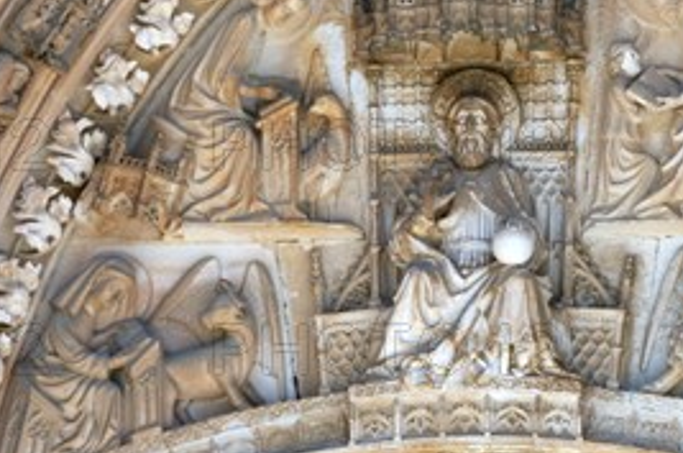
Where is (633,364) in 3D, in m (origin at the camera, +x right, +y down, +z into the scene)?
(1.02, 0.48, 11.75)

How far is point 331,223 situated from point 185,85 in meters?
0.71

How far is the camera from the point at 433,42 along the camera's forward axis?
11.7m

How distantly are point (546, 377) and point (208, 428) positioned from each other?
1.19 metres

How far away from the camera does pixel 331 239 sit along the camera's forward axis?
11853 mm

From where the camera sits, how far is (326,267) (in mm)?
11885

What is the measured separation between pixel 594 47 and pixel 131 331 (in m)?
1.92

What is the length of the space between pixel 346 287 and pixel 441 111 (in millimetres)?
706

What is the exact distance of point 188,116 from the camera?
39.0 feet

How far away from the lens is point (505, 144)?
11.9 meters

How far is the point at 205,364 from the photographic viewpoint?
1178 centimetres

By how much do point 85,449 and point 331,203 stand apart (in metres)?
1.22

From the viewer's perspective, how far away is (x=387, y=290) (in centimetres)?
1185

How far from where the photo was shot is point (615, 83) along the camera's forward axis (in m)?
11.8

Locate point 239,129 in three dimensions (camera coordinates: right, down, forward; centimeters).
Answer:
(-36, -34, 1186)

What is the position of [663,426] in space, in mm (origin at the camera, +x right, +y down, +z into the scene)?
(1111, 688, 11564)

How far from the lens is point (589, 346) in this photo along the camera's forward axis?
38.4 feet

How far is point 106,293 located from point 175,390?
1.37 ft
